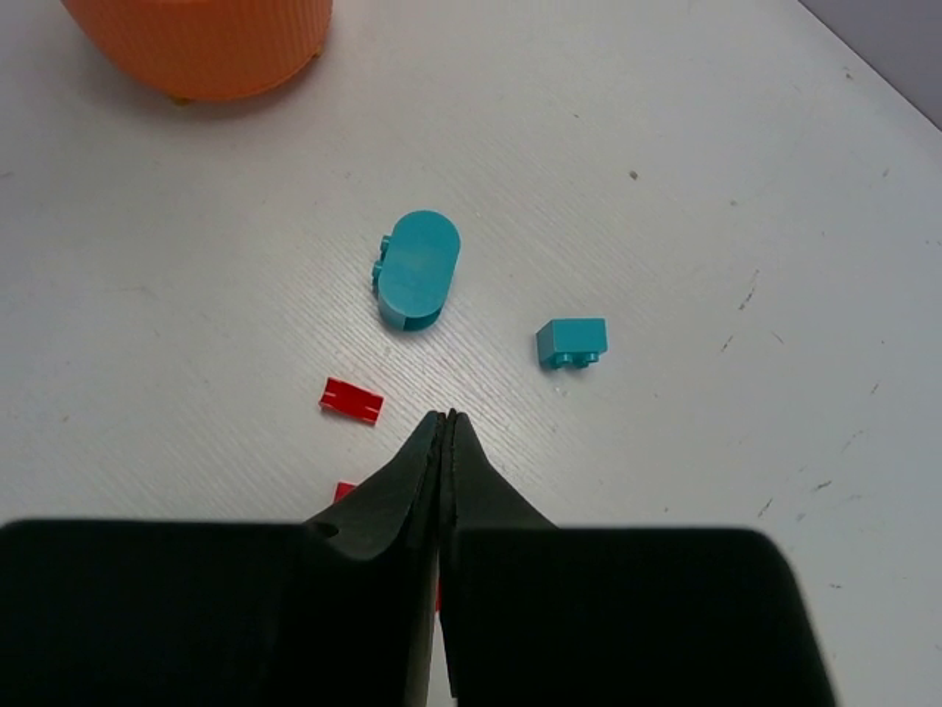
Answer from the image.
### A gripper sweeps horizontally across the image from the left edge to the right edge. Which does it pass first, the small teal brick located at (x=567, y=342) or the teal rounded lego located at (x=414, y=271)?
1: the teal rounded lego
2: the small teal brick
1

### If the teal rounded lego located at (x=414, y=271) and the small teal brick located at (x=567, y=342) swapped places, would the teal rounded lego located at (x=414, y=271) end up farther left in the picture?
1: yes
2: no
2

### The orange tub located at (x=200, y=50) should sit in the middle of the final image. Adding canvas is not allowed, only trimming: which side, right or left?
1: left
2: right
2

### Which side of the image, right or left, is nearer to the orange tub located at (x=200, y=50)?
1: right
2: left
2

